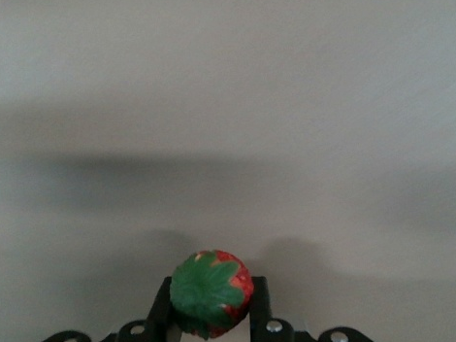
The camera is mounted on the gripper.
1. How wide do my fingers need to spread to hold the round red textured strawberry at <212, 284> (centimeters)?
3.1 cm.
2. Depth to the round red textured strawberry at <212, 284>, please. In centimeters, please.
13.7 cm.
